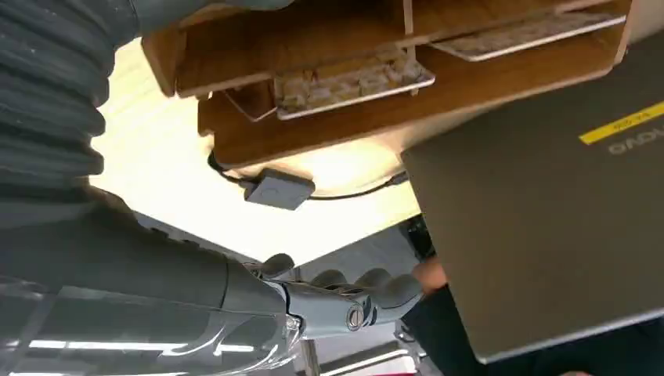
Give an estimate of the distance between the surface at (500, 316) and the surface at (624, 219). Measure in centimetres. It's about 10.2cm.
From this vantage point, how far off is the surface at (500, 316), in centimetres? Estimated at 20.9cm.
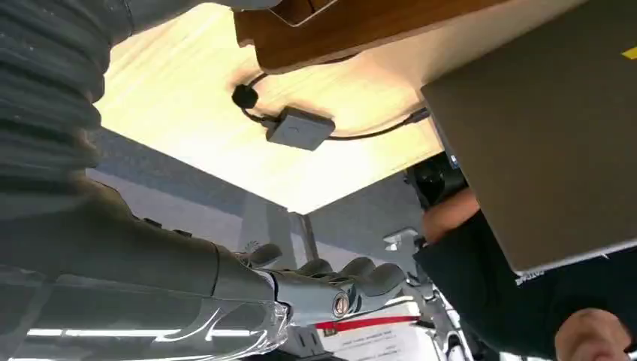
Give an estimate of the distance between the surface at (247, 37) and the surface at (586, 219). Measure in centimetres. It's about 21.6cm.
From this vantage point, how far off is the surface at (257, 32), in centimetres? Estimated at 15.4cm.
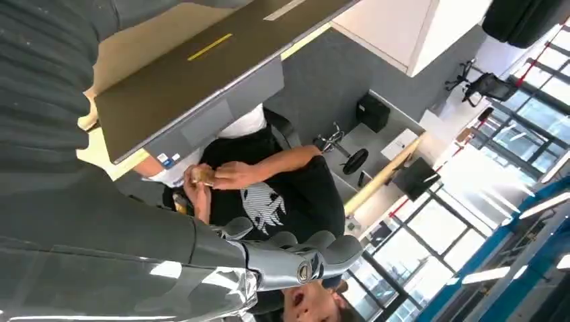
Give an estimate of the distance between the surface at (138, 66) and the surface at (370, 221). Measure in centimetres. It's about 282.6cm.
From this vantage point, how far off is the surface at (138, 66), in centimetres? Estimated at 47.5cm.
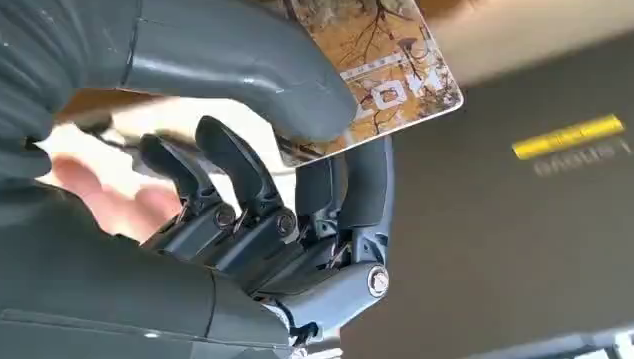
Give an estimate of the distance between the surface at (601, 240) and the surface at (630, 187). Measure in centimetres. It's about 4.6cm.
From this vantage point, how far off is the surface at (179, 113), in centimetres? Estimated at 38.0cm.
